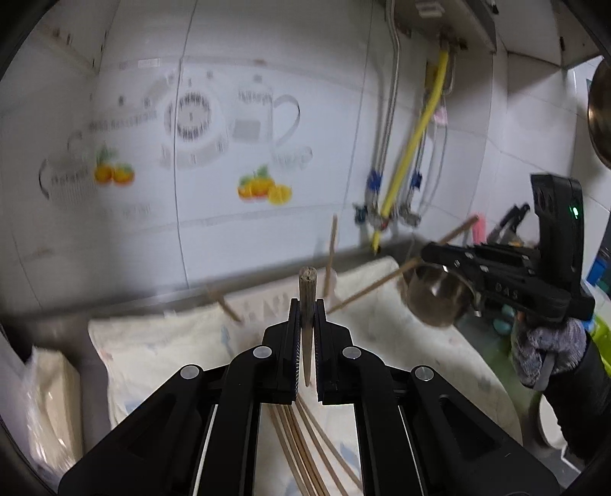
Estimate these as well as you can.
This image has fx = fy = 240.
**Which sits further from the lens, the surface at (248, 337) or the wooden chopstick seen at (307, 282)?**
The surface at (248, 337)

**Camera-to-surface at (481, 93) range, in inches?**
15.5 in

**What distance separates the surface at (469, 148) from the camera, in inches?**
19.0 in

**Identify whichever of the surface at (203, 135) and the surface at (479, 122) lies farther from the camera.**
The surface at (479, 122)

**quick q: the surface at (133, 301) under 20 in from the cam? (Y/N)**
Y

